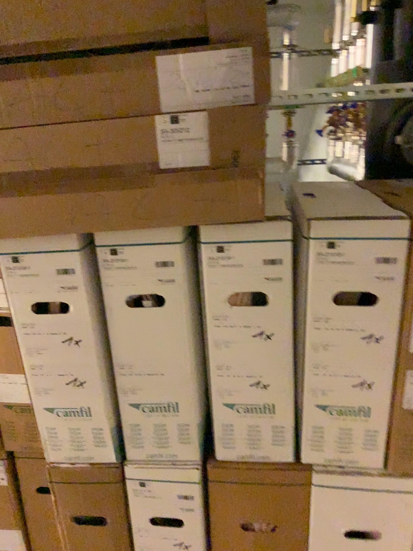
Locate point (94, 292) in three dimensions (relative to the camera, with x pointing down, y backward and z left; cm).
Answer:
(5, -105, 25)

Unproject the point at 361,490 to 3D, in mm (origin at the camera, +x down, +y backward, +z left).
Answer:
(533, -1103, -375)

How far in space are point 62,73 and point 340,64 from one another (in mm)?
2662

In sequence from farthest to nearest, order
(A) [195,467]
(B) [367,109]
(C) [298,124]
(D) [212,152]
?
(C) [298,124]
(B) [367,109]
(A) [195,467]
(D) [212,152]

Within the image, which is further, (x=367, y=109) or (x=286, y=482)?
(x=367, y=109)

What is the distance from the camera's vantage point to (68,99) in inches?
34.1

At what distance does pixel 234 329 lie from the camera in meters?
1.05

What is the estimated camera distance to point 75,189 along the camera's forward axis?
0.91 meters

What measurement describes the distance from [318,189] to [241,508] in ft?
2.75

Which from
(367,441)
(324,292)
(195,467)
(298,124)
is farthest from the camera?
(298,124)

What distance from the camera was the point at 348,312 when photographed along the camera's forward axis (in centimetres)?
101

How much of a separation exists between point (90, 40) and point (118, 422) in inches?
34.2

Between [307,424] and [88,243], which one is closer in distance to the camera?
[88,243]

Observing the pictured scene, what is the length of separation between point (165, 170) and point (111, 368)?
0.52 m

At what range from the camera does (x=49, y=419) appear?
1171mm

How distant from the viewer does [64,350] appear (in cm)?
110

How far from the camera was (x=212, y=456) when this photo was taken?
3.94ft

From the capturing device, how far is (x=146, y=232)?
970mm

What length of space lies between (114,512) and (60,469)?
0.19 m

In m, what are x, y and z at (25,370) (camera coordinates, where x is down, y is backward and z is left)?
(0.25, -1.14, 0.45)

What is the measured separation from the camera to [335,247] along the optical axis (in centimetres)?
97

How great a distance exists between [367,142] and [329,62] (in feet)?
5.71

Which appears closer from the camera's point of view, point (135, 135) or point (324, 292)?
point (135, 135)
